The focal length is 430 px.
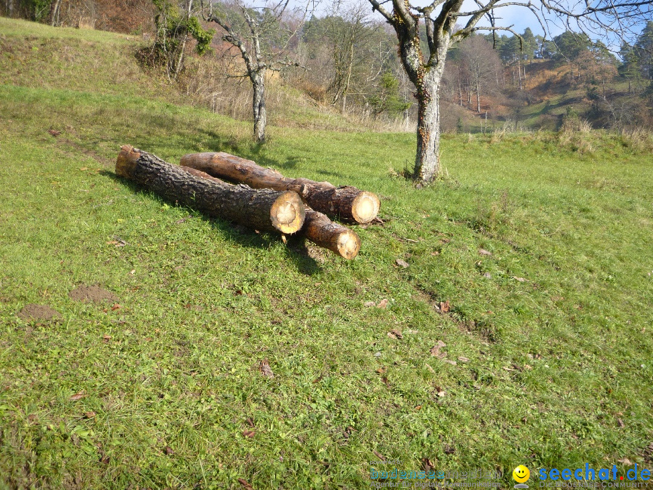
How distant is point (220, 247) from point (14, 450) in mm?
3312

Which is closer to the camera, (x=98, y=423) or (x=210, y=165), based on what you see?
(x=98, y=423)

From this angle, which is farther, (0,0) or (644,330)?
(0,0)

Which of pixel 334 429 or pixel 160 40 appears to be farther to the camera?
pixel 160 40

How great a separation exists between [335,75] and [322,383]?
28770mm

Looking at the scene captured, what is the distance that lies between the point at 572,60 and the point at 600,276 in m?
6.07

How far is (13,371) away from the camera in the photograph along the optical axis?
325cm

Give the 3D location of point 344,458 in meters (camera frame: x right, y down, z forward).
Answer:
(0.13, 1.61, 3.24)

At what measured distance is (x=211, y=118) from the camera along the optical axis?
1594 cm

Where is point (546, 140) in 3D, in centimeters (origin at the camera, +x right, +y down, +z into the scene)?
(933, -443, 1819)

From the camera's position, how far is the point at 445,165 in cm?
1455

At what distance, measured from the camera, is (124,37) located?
23375mm

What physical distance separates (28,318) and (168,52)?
1951 centimetres

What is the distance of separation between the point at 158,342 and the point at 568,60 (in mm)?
11008

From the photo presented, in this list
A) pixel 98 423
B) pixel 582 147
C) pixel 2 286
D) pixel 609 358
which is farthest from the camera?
pixel 582 147

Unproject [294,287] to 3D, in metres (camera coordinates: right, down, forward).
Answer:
(-0.39, 0.51, 5.17)

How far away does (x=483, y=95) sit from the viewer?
6606cm

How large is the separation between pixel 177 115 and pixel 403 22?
9.01 meters

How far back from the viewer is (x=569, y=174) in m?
14.8

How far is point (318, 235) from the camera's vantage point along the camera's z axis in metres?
5.41

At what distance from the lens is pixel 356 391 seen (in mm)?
3867

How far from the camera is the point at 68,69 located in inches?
699

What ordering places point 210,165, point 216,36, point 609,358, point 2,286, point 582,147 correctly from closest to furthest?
point 2,286 < point 609,358 < point 210,165 < point 582,147 < point 216,36
